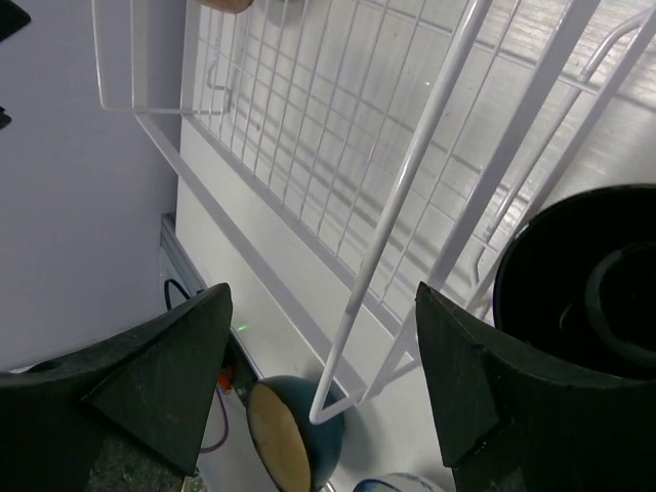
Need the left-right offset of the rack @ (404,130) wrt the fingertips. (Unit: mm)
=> 54 millimetres to the right
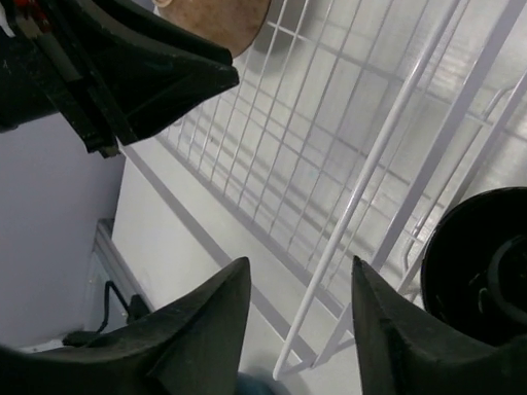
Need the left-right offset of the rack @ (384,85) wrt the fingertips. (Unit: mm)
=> 61 millimetres to the right
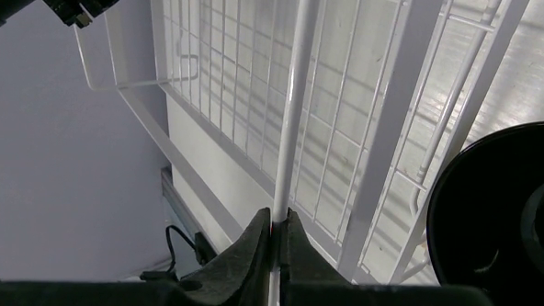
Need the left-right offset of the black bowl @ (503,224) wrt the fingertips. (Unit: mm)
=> 111 millimetres to the right
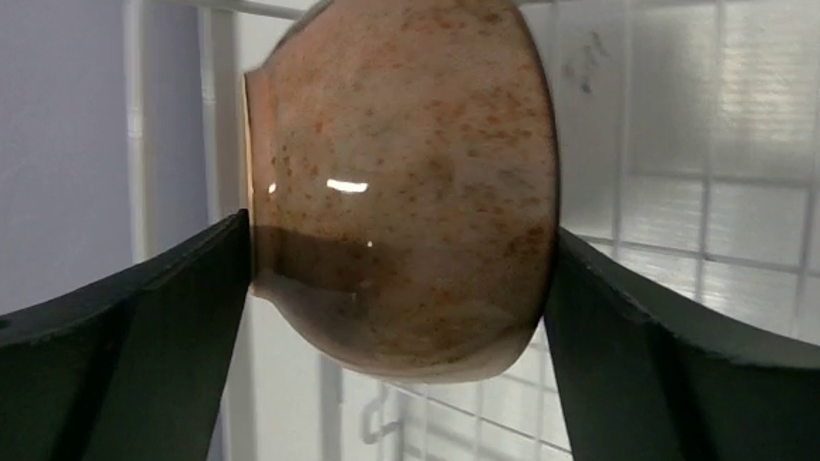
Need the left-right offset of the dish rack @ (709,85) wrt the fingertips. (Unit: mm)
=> 115 millimetres to the right
